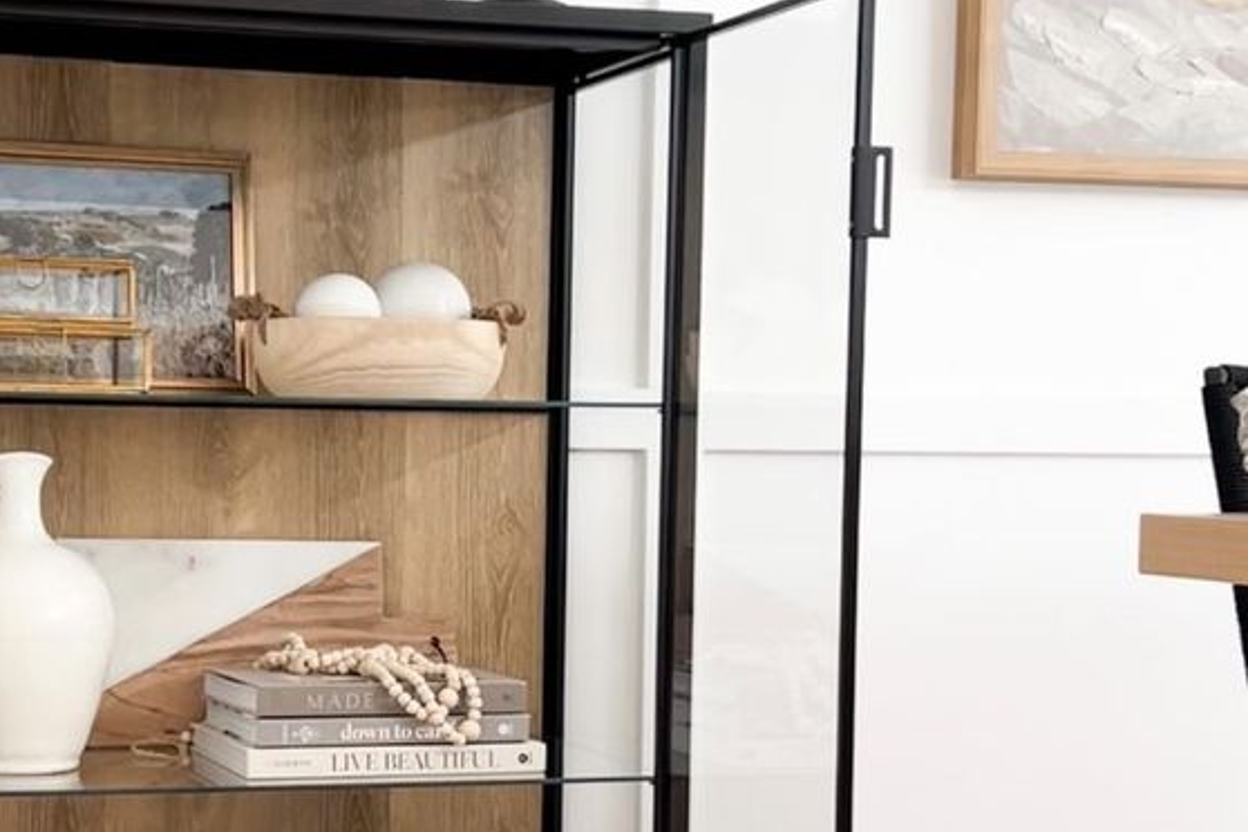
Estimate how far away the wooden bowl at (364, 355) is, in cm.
267.6
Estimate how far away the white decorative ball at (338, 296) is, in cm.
268.8
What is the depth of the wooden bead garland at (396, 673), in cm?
268.9
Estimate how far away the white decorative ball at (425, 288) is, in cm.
272.1
